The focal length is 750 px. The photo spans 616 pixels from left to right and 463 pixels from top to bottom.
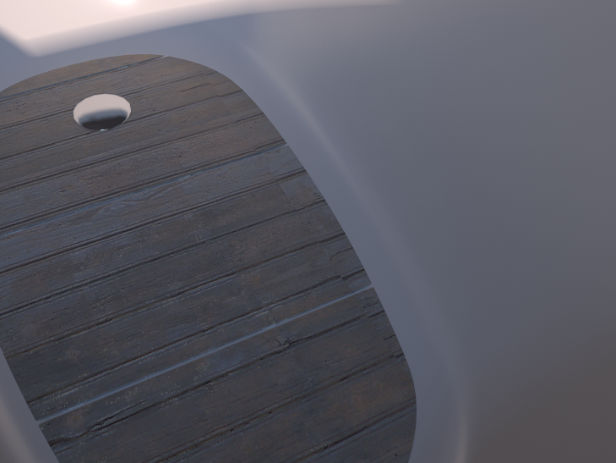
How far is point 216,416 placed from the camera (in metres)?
1.17

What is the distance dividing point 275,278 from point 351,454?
35 centimetres

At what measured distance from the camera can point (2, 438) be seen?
110 centimetres

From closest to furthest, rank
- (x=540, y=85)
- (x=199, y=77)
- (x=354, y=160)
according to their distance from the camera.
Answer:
(x=540, y=85) < (x=354, y=160) < (x=199, y=77)

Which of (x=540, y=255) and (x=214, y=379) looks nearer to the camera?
(x=540, y=255)

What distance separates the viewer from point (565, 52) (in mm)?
998

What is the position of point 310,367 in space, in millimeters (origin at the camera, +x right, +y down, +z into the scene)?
(4, 221, 1232)

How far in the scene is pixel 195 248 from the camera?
54.3 inches

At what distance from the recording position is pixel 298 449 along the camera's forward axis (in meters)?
1.14

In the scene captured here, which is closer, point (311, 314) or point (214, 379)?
point (214, 379)

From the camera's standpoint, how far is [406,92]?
1329 mm

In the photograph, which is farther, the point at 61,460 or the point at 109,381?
the point at 109,381

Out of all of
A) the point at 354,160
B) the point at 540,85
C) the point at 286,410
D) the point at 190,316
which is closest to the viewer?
the point at 540,85

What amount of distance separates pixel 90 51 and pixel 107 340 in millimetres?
792

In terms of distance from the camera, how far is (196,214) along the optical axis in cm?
143

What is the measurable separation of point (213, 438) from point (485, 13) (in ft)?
2.51

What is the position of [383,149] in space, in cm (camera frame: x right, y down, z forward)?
(14, -15, 140)

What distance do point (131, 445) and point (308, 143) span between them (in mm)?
708

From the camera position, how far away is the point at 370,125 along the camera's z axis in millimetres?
1429

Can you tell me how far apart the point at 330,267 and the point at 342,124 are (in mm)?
312

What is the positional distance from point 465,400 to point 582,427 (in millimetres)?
248

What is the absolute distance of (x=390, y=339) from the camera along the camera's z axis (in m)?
1.28

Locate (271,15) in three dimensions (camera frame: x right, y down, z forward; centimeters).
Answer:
(-8, -48, 165)
